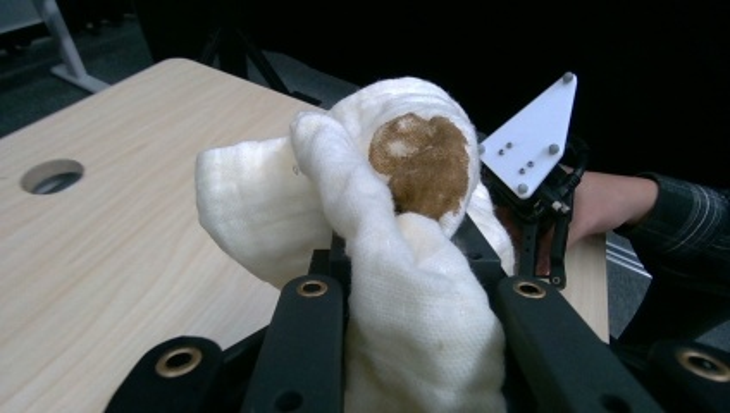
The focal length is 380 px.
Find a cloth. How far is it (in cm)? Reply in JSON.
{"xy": [369, 176], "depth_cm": 9.0}
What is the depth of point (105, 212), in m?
0.333
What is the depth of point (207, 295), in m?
0.294
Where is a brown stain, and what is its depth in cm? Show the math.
Position in the image: (419, 155)
Opposite edges: (374, 166), (467, 166)
Size in pixels = 467 - 374 = 93 px
Real size: about 2.3 cm
Depth = focal length * real size / size in pixels = 380 * 2.3 / 93 = 9.4 cm
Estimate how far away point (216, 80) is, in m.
0.505
